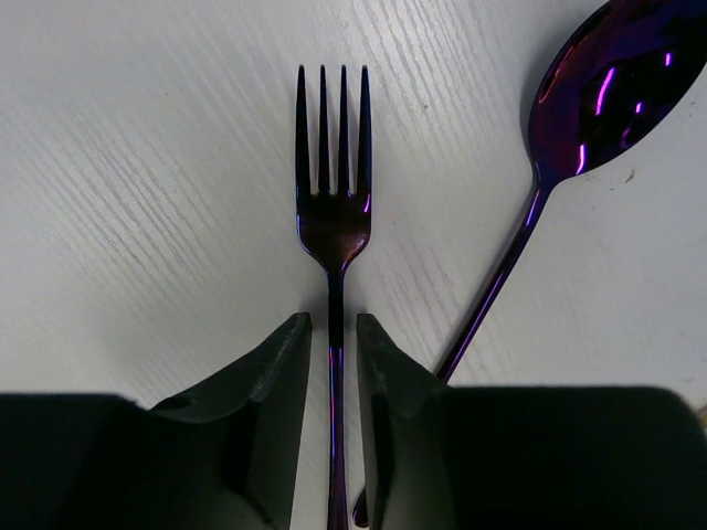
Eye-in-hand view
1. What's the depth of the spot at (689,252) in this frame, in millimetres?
The depth is 153 millimetres.
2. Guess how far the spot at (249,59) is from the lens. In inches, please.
Approximately 4.8 inches.
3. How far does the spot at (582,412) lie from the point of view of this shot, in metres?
That's 0.033 metres.
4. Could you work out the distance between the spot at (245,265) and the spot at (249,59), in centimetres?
Roughly 6.2 centimetres.
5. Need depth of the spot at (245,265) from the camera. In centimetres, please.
Close to 14.1 centimetres.
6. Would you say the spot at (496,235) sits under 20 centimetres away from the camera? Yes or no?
yes
